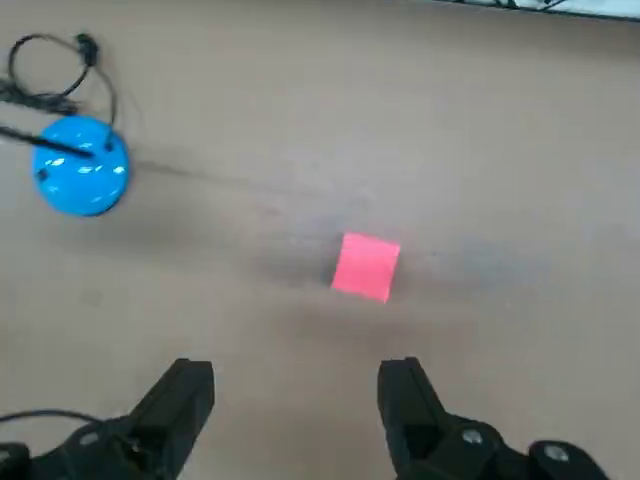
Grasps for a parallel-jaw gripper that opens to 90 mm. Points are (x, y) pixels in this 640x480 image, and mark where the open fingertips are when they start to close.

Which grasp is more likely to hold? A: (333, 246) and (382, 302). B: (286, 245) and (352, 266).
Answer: A

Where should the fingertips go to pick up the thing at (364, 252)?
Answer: [[330, 254], [398, 272]]

